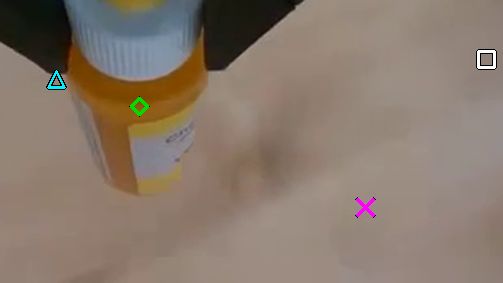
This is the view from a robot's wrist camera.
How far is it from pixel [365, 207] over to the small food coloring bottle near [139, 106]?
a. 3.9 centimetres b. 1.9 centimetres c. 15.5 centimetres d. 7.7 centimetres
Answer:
c
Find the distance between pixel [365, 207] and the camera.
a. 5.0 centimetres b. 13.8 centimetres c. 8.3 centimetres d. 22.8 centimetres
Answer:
d
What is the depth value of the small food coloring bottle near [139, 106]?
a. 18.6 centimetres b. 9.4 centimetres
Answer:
b
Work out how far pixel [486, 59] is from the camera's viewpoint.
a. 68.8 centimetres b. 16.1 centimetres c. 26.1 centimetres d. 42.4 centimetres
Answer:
c
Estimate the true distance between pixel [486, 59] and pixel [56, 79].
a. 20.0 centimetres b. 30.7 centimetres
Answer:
a
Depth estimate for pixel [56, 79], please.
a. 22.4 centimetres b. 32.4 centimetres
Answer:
a
